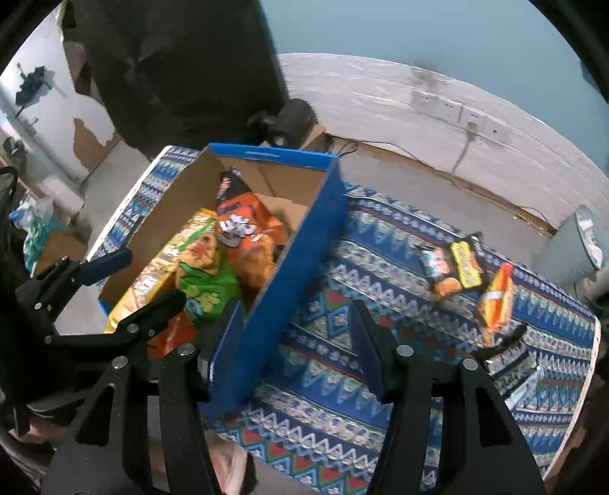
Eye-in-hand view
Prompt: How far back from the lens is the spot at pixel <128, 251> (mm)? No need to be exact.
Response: 169

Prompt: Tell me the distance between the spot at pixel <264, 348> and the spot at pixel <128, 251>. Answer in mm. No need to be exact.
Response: 166

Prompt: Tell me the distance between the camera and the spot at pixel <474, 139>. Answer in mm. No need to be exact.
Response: 553

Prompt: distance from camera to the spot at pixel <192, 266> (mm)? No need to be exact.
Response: 212

